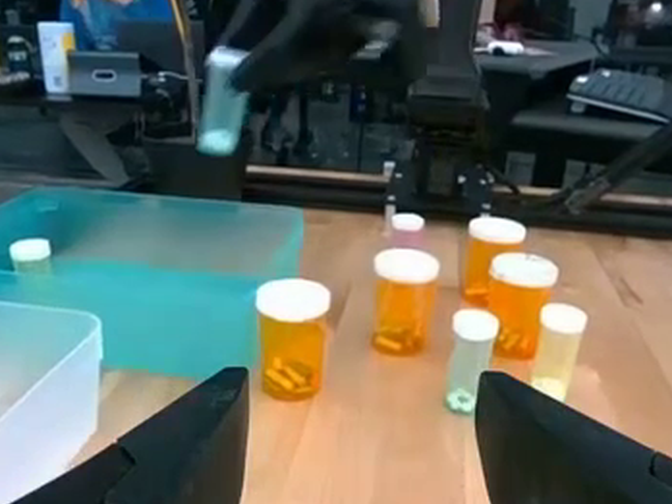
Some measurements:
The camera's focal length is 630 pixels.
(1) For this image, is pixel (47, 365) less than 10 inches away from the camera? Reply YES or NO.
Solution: NO
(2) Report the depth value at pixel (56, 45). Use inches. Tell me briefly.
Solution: The range from the camera to pixel (56, 45) is 74.8 inches.
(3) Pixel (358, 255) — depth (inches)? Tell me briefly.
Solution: The z-distance from the camera to pixel (358, 255) is 23.8 inches.
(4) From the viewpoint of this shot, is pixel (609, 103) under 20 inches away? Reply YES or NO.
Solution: NO
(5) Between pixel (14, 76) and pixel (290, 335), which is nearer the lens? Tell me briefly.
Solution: Between pixel (14, 76) and pixel (290, 335), the nearer to the camera turns out to be pixel (290, 335).
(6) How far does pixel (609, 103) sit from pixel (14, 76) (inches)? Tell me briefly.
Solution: The distance from pixel (14, 76) to pixel (609, 103) is 70.2 inches.
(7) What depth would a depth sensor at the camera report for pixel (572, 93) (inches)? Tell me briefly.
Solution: The z-distance from the camera to pixel (572, 93) is 41.5 inches.
